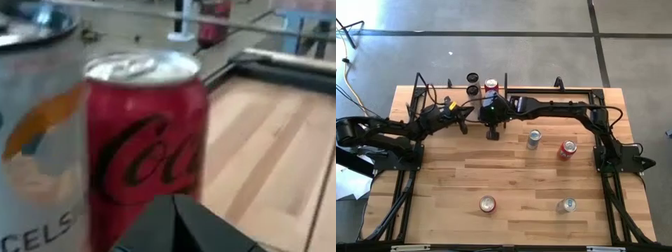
camera to the red cola can at (140,151) distance pls
Answer in a sentence.
Answer:
The depth of the red cola can at (140,151) is 168 mm.
How far away does the surface at (59,151) sit from the point where this was shot? Answer in a sentence.
Answer:
The camera is separated from the surface at (59,151) by 111 mm.
What is the depth value of the surface at (307,163)? Answer in a sentence.
Answer:
The camera sees the surface at (307,163) at a depth of 455 mm.
Okay, the surface at (285,155) versus the surface at (33,14): which one's closer to the camera? Answer in a sentence.
Answer:
Looking at the surface at (285,155) and the surface at (33,14), what sits nearer the lens is the surface at (33,14).
So how far is the red cola can at (140,151) from the surface at (55,20)? Answer in a sentence.
Answer:
The real-world distance between the red cola can at (140,151) and the surface at (55,20) is approximately 69 mm.
depth of the surface at (98,144)
Answer in a sentence.
Answer:
Relative to the camera, the surface at (98,144) sits at a depth of 171 mm.
Where along the depth axis is the surface at (46,176), counting from the camera? Answer in a sentence.
Answer:
From where the picture was taken, the surface at (46,176) is about 110 mm away.
I want to know how far the surface at (55,20) is from the camera. Answer in a sentence.
Answer:
The range from the camera to the surface at (55,20) is 116 mm.
